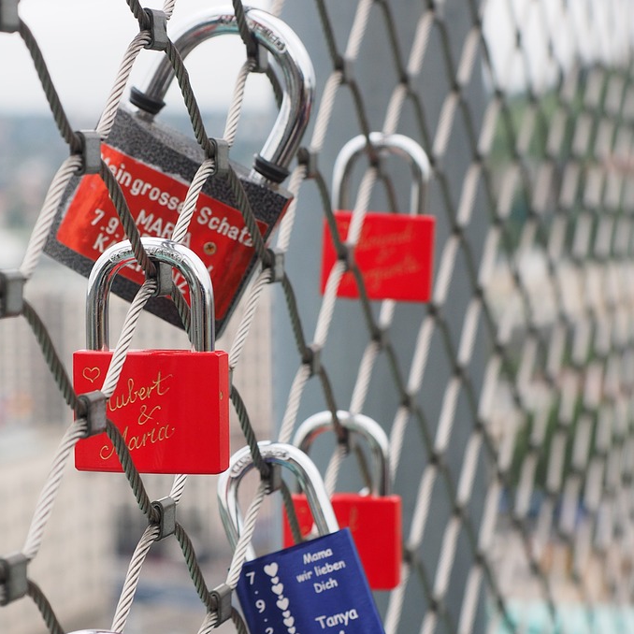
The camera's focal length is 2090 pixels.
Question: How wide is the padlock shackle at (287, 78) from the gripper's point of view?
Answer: I'd say 42mm.

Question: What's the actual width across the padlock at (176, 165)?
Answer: Approximately 51mm.

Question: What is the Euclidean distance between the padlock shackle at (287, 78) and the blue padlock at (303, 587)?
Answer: About 140mm.

